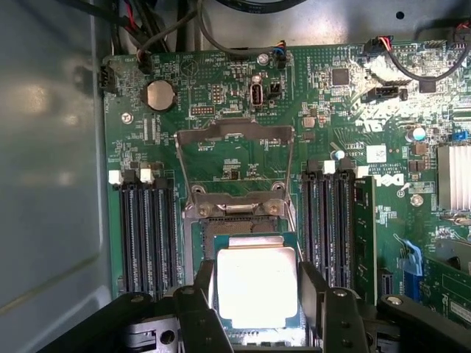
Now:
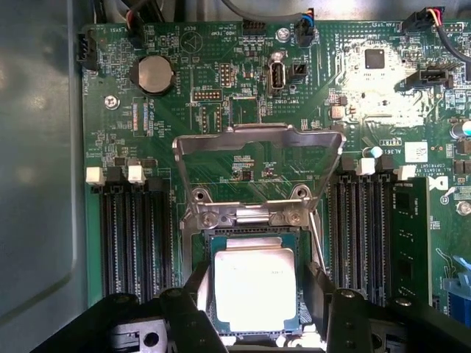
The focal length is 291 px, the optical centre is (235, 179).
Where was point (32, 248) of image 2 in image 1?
[71, 231]
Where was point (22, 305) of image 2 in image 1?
[66, 271]
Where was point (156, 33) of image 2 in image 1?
[161, 61]
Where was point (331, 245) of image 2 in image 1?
[304, 231]
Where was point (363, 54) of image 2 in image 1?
[330, 73]
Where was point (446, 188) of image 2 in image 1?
[402, 184]
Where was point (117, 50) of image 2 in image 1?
[130, 76]
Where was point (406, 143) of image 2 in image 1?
[367, 147]
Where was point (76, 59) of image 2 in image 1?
[99, 86]
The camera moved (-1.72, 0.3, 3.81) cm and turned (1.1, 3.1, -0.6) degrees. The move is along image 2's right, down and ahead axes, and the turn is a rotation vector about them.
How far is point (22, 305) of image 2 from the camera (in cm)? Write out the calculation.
Match in image 1: (66, 271)
Lens distortion: small
With the camera's turn undone = (66, 271) rotated by (-1.1, -3.1, 0.6) degrees = (42, 279)
Parallax in y = 279 - 305 = -26 px
Pixels from centre = 279 - 179 = 100 px
Depth = (focal length × move down - pixels from centre × move ahead) / parallax = (291 × 0.3 - 100 × 3.81) / (-26) = (87.3 - 381) / (-26) = -293.7 / (-26) = 11.3 cm
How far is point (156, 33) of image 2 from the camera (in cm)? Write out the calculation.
Match in image 1: (161, 61)
Lens distortion: small
With the camera's turn undone = (161, 61) rotated by (-1.1, -3.1, 0.6) degrees = (146, 65)
Parallax in y = 65 - 33 = 32 px
Pixels from centre = 65 - 179 = -114 px
Depth = (focal length × move down - pixels from centre × move ahead) / parallax = (291 × 0.3 - (-114) × 3.81) / 32 = (87.3 - (-434.34)) / 32 = 521.64 / 32 = 16.3 cm
